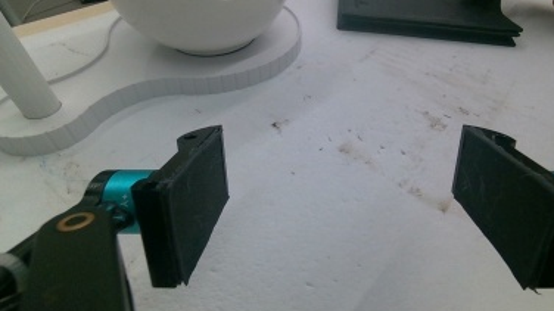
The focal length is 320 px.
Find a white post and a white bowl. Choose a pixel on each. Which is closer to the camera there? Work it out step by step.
White post: at (24, 86), depth ~ 18.2 cm
White bowl: at (202, 6), depth ~ 20.2 cm
Depths: 18.2 < 20.2
Answer: white post
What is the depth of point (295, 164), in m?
0.20
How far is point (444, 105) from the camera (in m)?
0.25
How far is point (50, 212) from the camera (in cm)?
15.9
